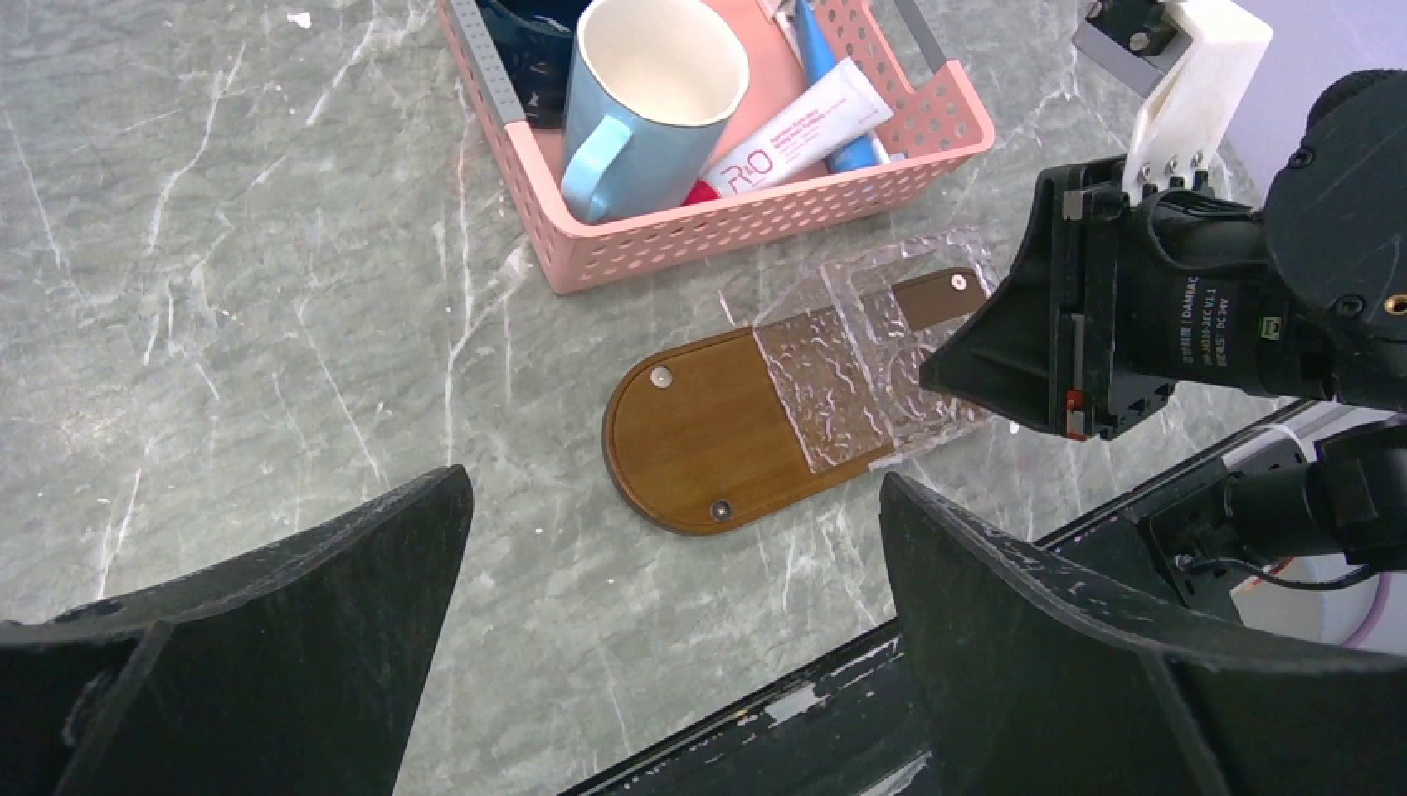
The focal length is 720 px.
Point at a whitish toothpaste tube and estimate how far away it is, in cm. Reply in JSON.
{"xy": [837, 111], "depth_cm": 45.7}
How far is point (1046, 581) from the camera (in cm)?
8.8
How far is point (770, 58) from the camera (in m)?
0.509
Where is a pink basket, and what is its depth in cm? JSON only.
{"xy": [939, 131], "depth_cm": 46.5}
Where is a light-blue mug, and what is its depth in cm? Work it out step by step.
Location: (657, 90)
Edge pixels: (568, 107), (730, 117)
Span in pixels = √((730 − 568)² + (117 − 107)²) = 162 px
True span ≈ 7.8 cm
Depth = focal length × true span ÷ span in pixels = 720 × 7.8 ÷ 162 = 34.7 cm
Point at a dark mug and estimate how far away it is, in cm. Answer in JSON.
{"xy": [535, 78], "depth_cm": 38.8}
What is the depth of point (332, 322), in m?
0.356
